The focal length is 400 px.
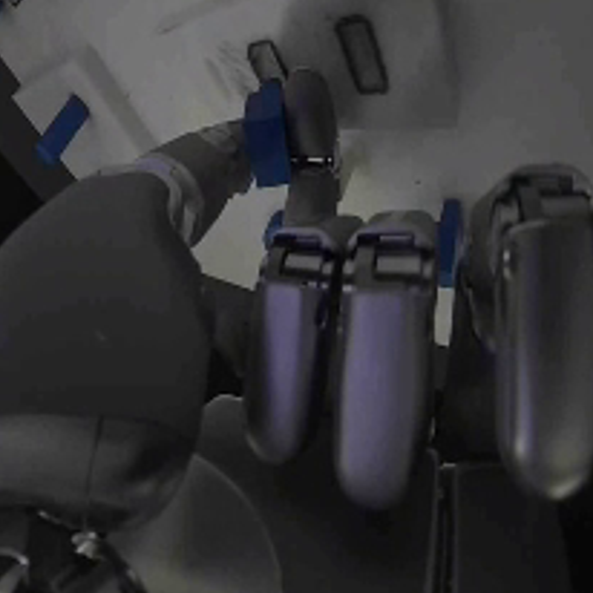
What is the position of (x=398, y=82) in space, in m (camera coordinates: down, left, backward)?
(-0.052, -0.033, -0.113)

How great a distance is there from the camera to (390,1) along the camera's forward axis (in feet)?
0.302

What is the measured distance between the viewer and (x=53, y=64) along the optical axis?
0.703ft

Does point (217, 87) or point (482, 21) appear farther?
point (217, 87)

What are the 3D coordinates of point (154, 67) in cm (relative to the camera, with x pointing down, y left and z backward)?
(-9.1, 7.2, -17.3)

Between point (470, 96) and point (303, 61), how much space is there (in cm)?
5.7

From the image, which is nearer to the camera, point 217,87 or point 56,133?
point 217,87

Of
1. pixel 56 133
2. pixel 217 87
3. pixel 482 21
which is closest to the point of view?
pixel 482 21

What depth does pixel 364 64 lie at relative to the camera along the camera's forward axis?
4.46 inches

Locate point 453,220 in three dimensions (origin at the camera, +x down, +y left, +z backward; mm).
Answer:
(-22, -64, -152)

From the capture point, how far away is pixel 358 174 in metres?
0.171

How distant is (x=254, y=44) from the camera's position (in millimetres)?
124

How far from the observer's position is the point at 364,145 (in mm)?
155

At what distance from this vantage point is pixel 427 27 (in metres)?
0.093

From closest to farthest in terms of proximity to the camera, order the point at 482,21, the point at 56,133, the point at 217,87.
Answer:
the point at 482,21, the point at 217,87, the point at 56,133

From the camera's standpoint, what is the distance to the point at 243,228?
269 mm

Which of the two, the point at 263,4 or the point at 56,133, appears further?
the point at 56,133

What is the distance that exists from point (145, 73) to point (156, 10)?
1.75 inches

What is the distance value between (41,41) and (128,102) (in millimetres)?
79

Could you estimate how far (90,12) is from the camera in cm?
15.9

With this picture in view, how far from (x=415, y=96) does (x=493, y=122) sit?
2.9 cm
